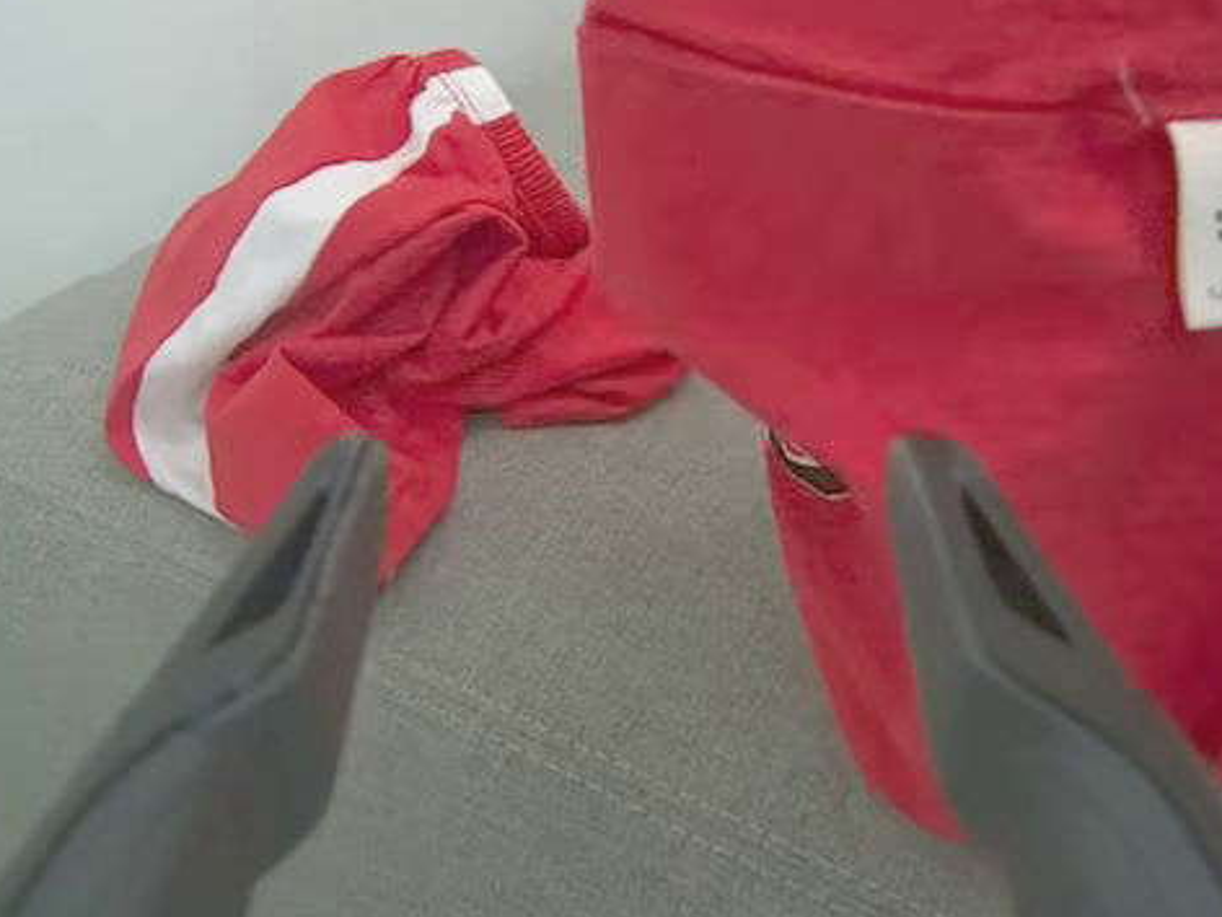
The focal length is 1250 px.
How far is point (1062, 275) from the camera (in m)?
0.201
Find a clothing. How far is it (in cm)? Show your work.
Pixel: (368, 304)
Edge pixels: (243, 169), (452, 490)
Size in pixels = √((452 - 243)² + (490 - 169)²) = 383 px
True size ≈ 13.4 cm
Distance from the camera = focal length × true size / size in pixels = 1250 × 13.4 / 383 = 43.7 cm
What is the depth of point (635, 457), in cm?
42.5
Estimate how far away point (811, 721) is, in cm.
35.1
